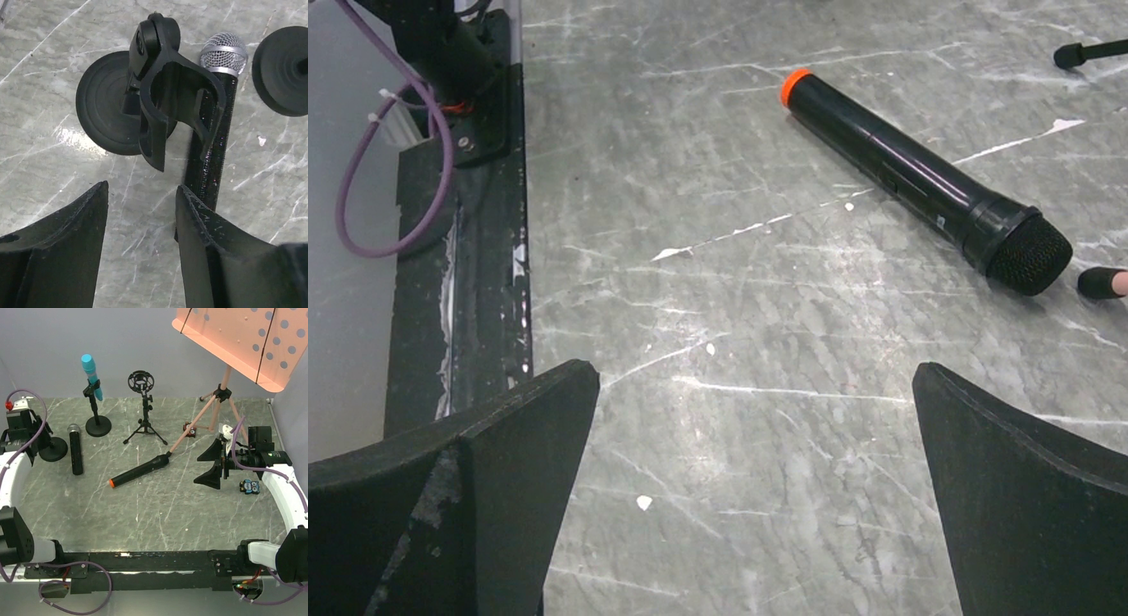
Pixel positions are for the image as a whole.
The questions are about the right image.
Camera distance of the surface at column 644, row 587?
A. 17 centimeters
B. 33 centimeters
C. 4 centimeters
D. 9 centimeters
B
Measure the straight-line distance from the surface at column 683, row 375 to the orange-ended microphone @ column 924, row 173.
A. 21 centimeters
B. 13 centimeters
A
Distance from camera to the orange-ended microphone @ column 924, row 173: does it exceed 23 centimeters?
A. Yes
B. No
A
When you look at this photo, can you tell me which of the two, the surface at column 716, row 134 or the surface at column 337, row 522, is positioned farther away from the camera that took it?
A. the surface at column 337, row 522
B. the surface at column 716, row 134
B
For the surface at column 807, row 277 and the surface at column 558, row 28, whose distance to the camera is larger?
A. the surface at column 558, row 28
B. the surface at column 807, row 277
A
